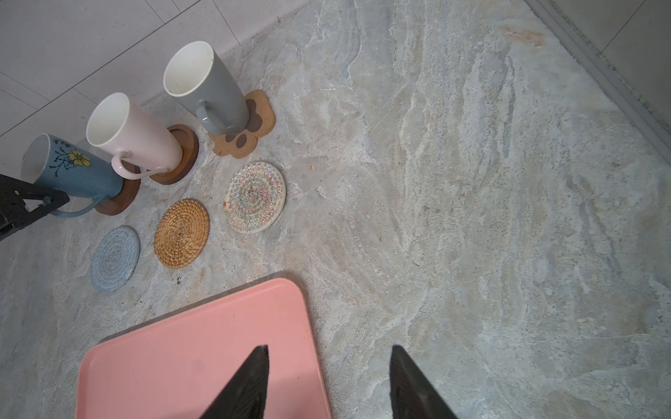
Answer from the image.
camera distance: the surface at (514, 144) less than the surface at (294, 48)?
yes

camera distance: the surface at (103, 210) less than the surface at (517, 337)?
no

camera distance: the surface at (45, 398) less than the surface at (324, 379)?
no

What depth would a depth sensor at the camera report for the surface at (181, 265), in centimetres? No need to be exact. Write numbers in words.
thirty-seven centimetres

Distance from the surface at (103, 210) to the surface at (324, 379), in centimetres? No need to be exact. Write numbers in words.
forty-nine centimetres

